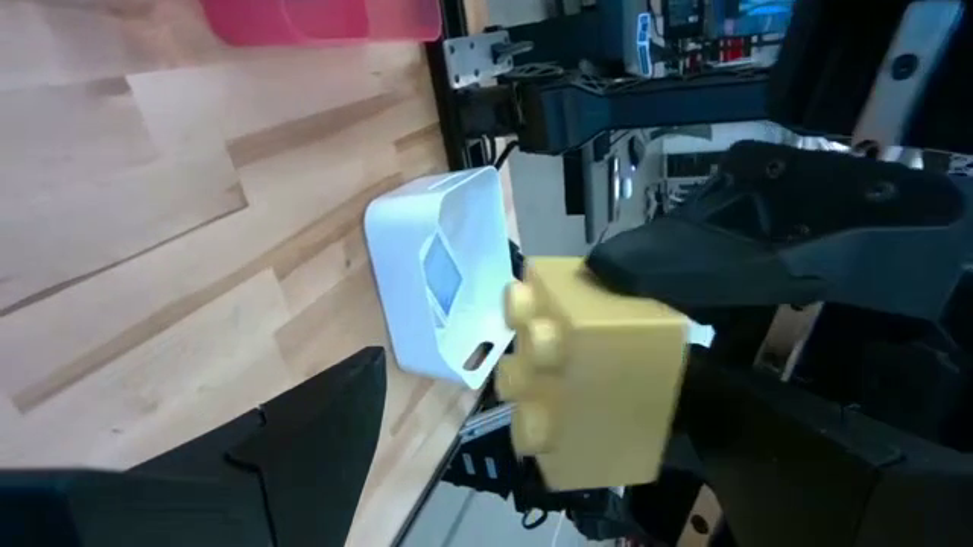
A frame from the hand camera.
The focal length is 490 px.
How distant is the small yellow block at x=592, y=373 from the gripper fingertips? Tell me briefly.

About 3.4 centimetres.

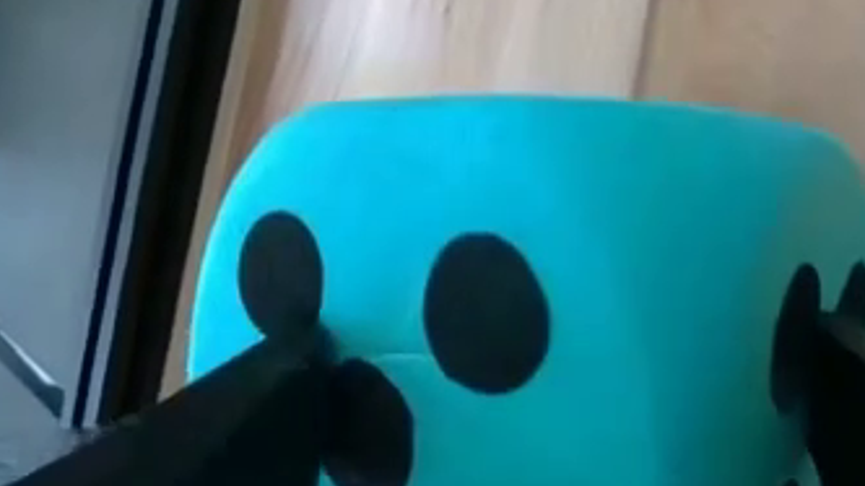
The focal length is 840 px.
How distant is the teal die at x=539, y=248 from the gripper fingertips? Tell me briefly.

About 3.2 centimetres.

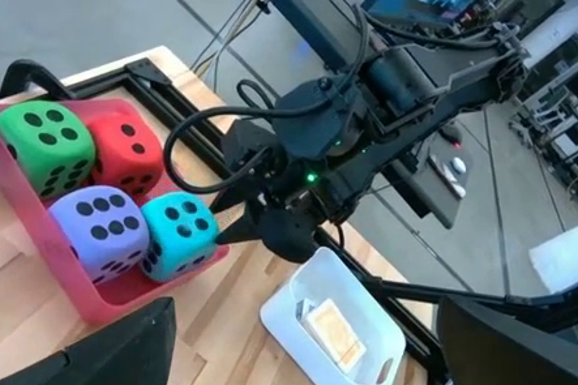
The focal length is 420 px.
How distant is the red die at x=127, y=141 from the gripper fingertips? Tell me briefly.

About 44.9 centimetres.

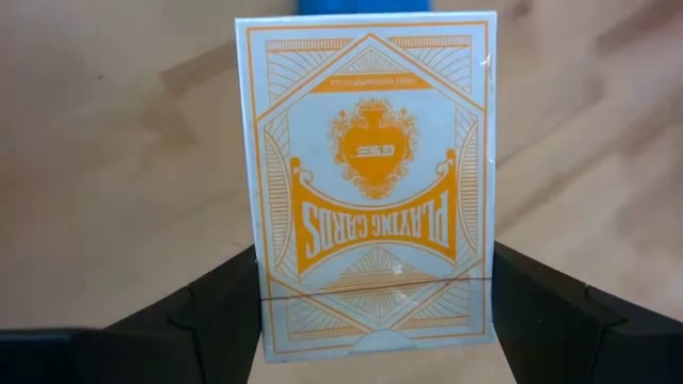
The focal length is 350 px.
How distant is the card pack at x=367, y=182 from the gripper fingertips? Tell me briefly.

About 3.0 centimetres.

